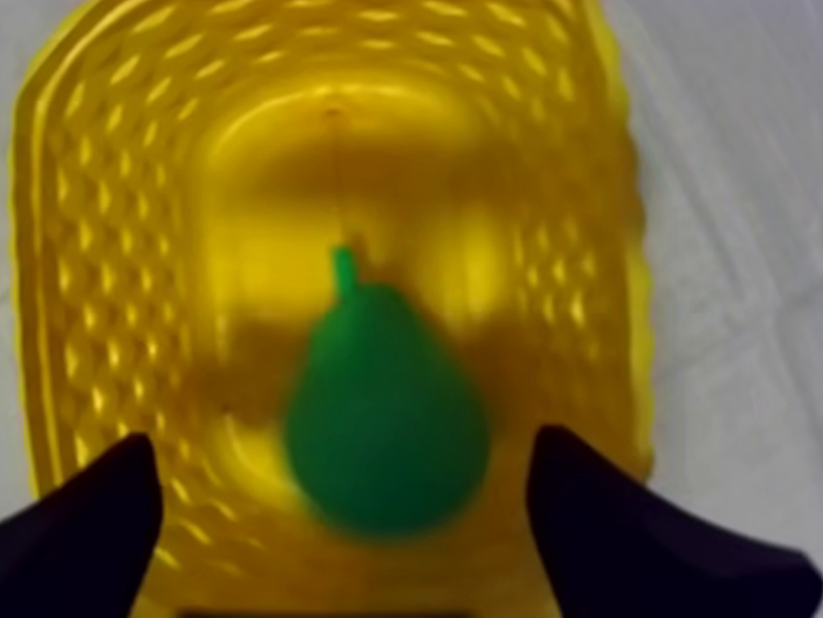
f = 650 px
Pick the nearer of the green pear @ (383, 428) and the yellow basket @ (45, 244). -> The yellow basket
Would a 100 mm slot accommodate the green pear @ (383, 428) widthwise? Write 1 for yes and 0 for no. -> 1
